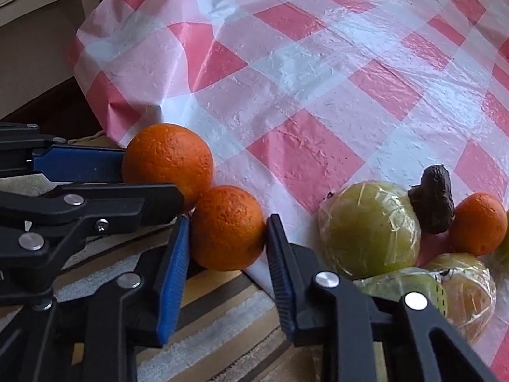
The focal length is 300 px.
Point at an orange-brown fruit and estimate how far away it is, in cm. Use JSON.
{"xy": [164, 153], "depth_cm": 12.9}
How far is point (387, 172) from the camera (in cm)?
17.5
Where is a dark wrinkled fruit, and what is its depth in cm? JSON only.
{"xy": [430, 199], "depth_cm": 13.3}
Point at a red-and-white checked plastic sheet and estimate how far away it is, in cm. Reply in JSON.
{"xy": [336, 33], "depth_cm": 26.1}
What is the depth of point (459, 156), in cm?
18.6
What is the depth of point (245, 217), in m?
0.115
